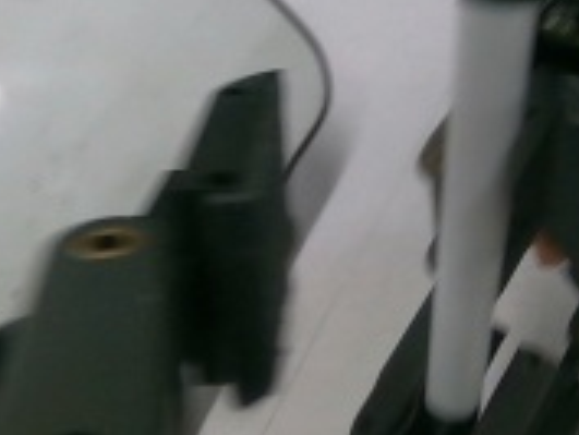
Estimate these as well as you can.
Query: How far does the white marker at (x=479, y=181) lie from the point of view of this shot? In centimeters, please. Return JSON.
Result: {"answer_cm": 10.0}
Query: distance camera the spot at pixel (x=269, y=240)
In centimeters, please. Return JSON.
Result: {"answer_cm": 8.5}
Query: Where along the depth axis is the spot at pixel (x=106, y=4), counting from the camera? In centimeters, please. Return JSON.
Result: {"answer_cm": 23.0}
Query: What's the distance from my viewpoint to the spot at pixel (x=243, y=194)? In centimeters, please. Return JSON.
Result: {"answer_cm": 8.4}
